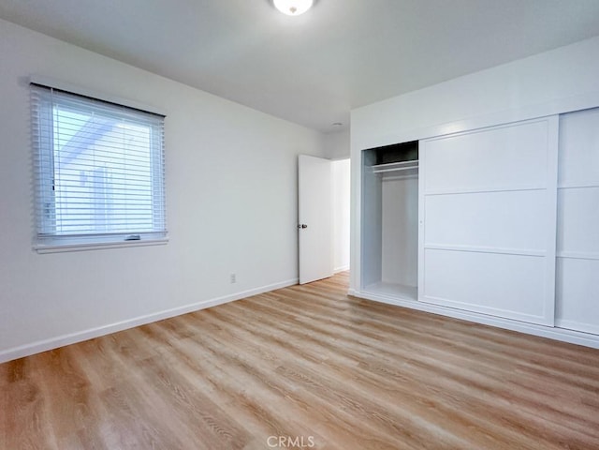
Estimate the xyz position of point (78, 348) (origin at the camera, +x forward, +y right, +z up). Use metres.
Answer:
(2.42, -1.93, -1.07)

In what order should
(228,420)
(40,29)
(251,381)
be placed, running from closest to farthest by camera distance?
(228,420) → (251,381) → (40,29)

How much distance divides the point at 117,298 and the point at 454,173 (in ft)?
12.6

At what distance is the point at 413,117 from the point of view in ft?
11.1

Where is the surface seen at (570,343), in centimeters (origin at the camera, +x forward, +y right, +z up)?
(247, 242, -106)

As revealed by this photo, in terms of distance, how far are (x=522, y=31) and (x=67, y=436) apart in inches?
163

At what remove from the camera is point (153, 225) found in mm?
3031

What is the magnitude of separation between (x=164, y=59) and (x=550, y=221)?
3978mm

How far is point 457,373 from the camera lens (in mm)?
2014

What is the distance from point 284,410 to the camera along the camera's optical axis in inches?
64.6

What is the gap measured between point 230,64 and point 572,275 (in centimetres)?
379

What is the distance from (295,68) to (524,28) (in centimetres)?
196

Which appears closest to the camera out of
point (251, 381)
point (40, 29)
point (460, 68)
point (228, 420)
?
point (228, 420)

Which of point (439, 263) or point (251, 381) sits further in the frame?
point (439, 263)

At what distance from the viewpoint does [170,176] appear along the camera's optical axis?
124 inches

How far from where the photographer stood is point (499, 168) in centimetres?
285

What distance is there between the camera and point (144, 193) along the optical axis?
2959mm

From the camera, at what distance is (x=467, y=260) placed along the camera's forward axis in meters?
3.08

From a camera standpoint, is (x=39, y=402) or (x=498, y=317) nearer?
(x=39, y=402)

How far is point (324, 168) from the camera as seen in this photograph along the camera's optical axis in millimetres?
5004

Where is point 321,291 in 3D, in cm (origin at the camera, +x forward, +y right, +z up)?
(427, 34, -102)

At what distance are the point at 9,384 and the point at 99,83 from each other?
2.54 meters
